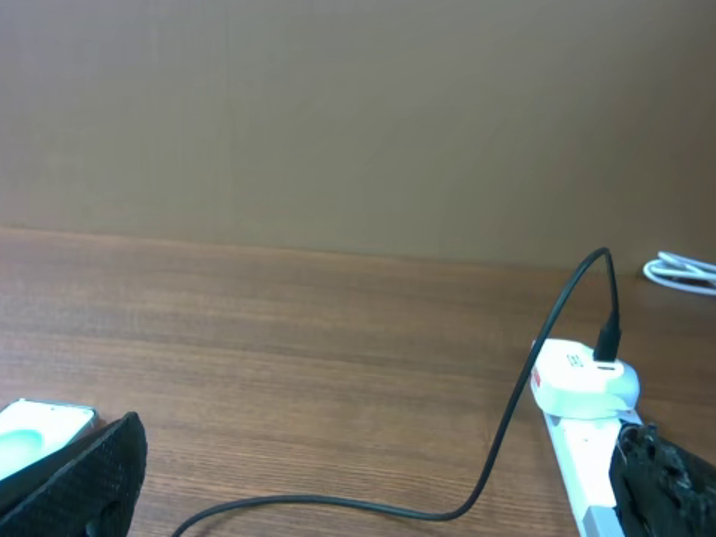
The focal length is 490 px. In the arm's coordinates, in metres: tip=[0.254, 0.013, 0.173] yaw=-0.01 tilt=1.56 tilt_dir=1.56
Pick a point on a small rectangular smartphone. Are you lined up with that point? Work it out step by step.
Small rectangular smartphone: pixel (35, 425)
Going straight down, the gripper lands: below the picture
Gap right in the picture: about -0.228 m
Gap up in the picture: about 0.179 m
Picture right, in the arm's axes = (cos(yaw), sin(yaw)) = (cos(-0.01), sin(-0.01)) = (1.000, -0.010)
Picture up, in the arm's axes = (-sin(yaw), cos(yaw)) = (0.010, 1.000)
Move = gap right * picture right + gap up * picture up = -0.228 * (1.000, -0.010) + 0.179 * (0.010, 1.000) = (-0.226, 0.181) m
Goal = tip + move = (0.254, 0.013) + (-0.226, 0.181) = (0.028, 0.194) m
Distance to move = sqrt((-0.226)^2 + 0.181^2) = 0.290 m
Lined up (within 0.02 m)? 0.290 >= 0.02, so no
